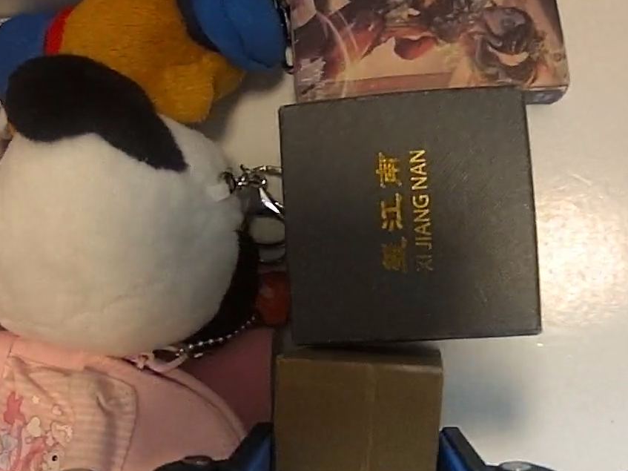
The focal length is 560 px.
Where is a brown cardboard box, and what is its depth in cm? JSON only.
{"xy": [357, 454], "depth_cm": 11.9}
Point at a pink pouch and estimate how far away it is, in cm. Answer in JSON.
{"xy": [64, 440], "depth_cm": 15.2}
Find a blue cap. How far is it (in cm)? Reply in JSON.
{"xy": [237, 9], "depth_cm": 15.1}
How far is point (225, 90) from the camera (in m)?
0.178
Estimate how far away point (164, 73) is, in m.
0.153
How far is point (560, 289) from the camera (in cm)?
17.8
